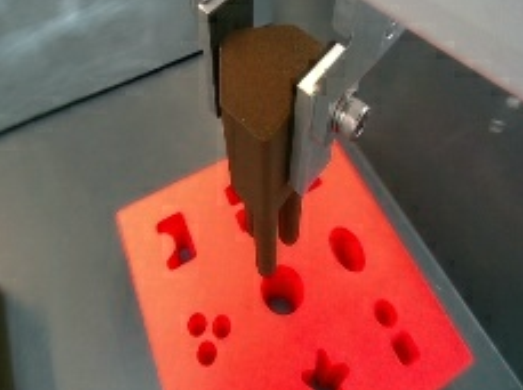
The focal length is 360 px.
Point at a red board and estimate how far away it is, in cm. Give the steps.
Location: (357, 329)
Edge pixels: (160, 377), (410, 259)
Apparent size = √((410 - 160)² + (377 - 259)²) = 276 px
Actual size ≈ 22.6 cm
Depth = focal length · actual size / apparent size = 360 · 22.6 / 276 = 29.5 cm
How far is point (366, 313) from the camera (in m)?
0.295
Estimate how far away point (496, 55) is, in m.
0.062
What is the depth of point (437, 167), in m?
0.343
